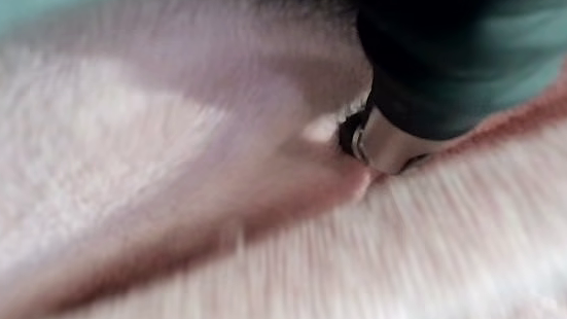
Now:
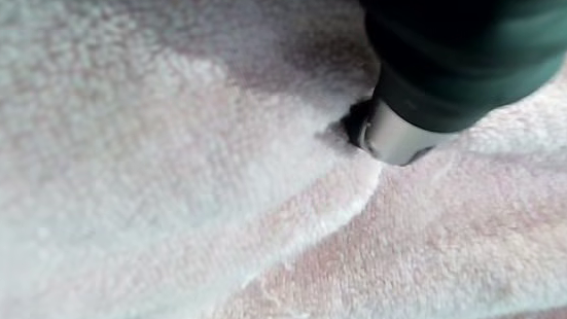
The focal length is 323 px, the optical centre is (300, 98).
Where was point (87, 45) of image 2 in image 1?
moved
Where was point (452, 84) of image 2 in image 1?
on the gripper
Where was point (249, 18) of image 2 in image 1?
moved
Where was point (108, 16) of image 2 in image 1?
moved
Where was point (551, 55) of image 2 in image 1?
on the gripper
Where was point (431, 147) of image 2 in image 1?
on the gripper
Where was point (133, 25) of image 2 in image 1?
moved
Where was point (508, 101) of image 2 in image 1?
on the gripper
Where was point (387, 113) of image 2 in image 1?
on the gripper
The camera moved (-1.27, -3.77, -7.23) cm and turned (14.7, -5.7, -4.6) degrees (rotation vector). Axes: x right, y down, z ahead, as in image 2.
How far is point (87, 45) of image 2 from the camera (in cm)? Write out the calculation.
Same point in image 1: it moved, so can't triangulate
Depth ~ 8.3 cm
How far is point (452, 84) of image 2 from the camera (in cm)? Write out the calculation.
Same point in image 1: it moves with the camera, so can't triangulate
Depth ~ 6.5 cm
